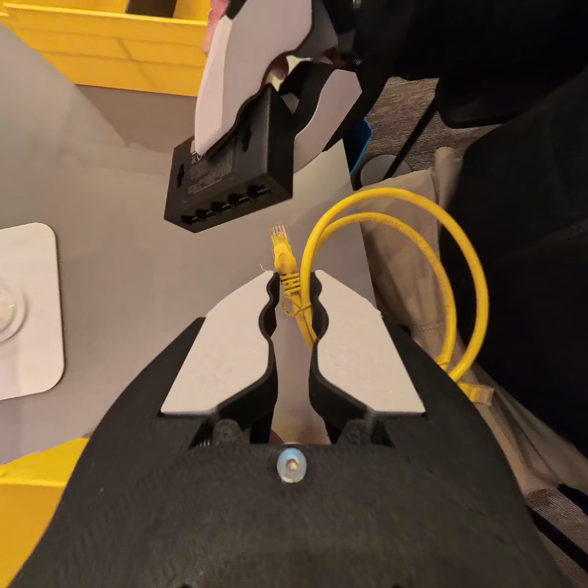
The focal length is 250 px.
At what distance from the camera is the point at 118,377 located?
0.313m

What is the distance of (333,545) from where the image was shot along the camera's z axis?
4.0 centimetres

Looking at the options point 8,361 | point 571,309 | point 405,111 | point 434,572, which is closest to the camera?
point 434,572

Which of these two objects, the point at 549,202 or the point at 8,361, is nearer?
the point at 549,202

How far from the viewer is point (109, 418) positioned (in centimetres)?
6.1

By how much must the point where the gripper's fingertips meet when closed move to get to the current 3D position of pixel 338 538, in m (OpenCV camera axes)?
(0.007, 0.050, -0.103)

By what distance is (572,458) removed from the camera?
26.6cm

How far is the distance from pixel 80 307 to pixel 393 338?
1.308ft

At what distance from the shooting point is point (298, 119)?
5.77 inches

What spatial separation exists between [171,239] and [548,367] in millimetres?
425

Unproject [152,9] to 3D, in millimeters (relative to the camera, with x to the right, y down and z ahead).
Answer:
(-188, -378, 328)

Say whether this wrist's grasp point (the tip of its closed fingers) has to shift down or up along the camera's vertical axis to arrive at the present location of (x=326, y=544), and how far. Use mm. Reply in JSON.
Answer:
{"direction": "down", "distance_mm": 50}

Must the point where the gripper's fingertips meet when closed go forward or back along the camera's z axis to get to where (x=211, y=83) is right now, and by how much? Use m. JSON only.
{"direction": "back", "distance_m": 0.026}

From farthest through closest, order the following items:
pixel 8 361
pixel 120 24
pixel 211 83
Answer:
pixel 8 361 → pixel 120 24 → pixel 211 83

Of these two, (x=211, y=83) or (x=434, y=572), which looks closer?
(x=434, y=572)

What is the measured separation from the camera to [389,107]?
1098 millimetres

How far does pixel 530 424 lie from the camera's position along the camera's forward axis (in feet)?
0.896

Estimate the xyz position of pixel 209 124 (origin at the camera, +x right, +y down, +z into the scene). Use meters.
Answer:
(-0.043, -0.086, 0.125)

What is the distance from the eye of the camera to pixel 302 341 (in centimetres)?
30.8

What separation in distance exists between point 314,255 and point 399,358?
0.091 metres

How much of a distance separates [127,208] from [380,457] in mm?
410

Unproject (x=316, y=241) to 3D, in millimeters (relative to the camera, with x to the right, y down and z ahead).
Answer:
(13, -30, 140)

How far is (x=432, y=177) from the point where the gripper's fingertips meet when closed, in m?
0.332

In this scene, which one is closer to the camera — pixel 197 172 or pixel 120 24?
pixel 197 172

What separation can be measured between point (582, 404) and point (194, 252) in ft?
1.383

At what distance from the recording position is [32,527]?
236mm

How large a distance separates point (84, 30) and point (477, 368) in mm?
591
